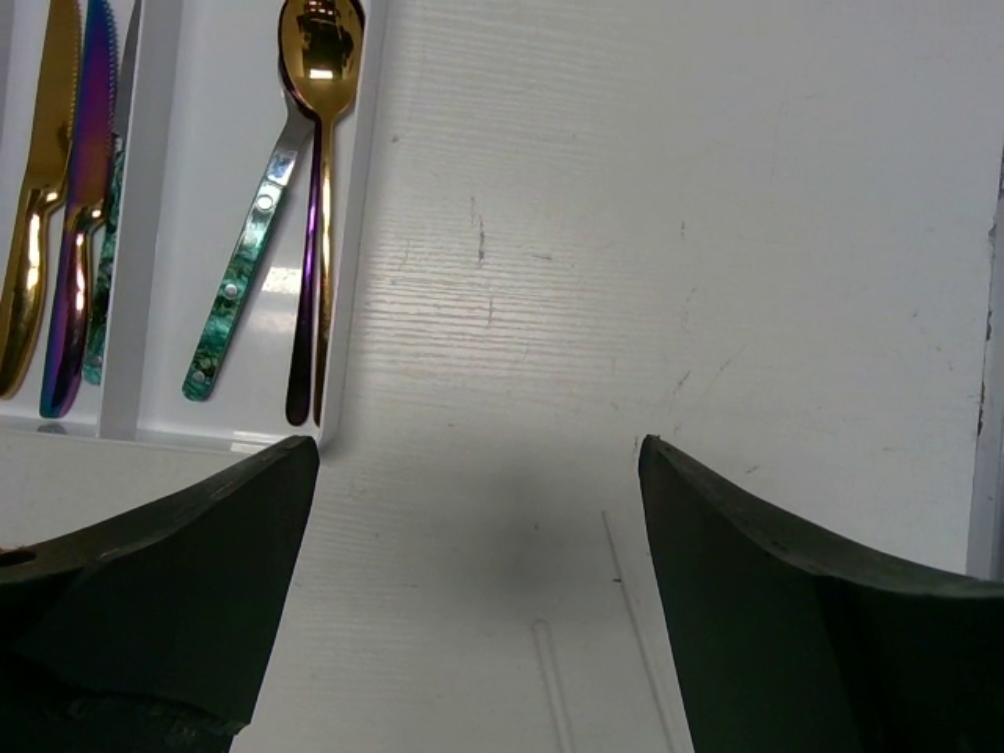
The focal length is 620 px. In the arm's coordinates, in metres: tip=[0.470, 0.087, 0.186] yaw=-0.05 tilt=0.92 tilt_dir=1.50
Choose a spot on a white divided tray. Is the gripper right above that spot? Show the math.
White divided tray: at (207, 93)
Where the gripper would land: (480, 427)
Error right in the picture ≈ -0.139 m
Error up in the picture ≈ 0.167 m
Picture right, in the arm's axes = (cos(yaw), sin(yaw)) = (cos(-0.05), sin(-0.05)) = (0.999, -0.050)
Picture up, in the arm's axes = (-sin(yaw), cos(yaw)) = (0.050, 0.999)
Move = error right * picture right + error up * picture up = -0.139 * (0.999, -0.050) + 0.167 * (0.050, 0.999) = (-0.131, 0.174) m
Goal = tip + move = (0.470, 0.087) + (-0.131, 0.174) = (0.339, 0.261) m
Length of the move = sqrt((-0.131)^2 + 0.174^2) = 0.218 m
Lined up (within 0.02 m)? 0.218 >= 0.02, so no
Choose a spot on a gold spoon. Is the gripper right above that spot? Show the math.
Gold spoon: at (319, 30)
Where the gripper would land: (480, 427)
Error right in the picture ≈ -0.076 m
Error up in the picture ≈ 0.184 m
Picture right, in the arm's axes = (cos(yaw), sin(yaw)) = (cos(-0.05), sin(-0.05)) = (0.999, -0.050)
Picture up, in the arm's axes = (-sin(yaw), cos(yaw)) = (0.050, 0.999)
Move = error right * picture right + error up * picture up = -0.076 * (0.999, -0.050) + 0.184 * (0.050, 0.999) = (-0.067, 0.188) m
Goal = tip + move = (0.470, 0.087) + (-0.067, 0.188) = (0.403, 0.275) m
Length of the move = sqrt((-0.067)^2 + 0.188^2) = 0.200 m
Lined up (within 0.02 m)? 0.200 >= 0.02, so no
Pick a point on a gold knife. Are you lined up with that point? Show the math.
Gold knife: at (43, 189)
Where the gripper would land: (480, 427)
Error right in the picture ≈ -0.216 m
Error up in the picture ≈ 0.115 m
Picture right, in the arm's axes = (cos(yaw), sin(yaw)) = (cos(-0.05), sin(-0.05)) = (0.999, -0.050)
Picture up, in the arm's axes = (-sin(yaw), cos(yaw)) = (0.050, 0.999)
Move = error right * picture right + error up * picture up = -0.216 * (0.999, -0.050) + 0.115 * (0.050, 0.999) = (-0.210, 0.126) m
Goal = tip + move = (0.470, 0.087) + (-0.210, 0.126) = (0.260, 0.213) m
Length of the move = sqrt((-0.210)^2 + 0.126^2) = 0.245 m
Lined up (within 0.02 m)? 0.245 >= 0.02, so no
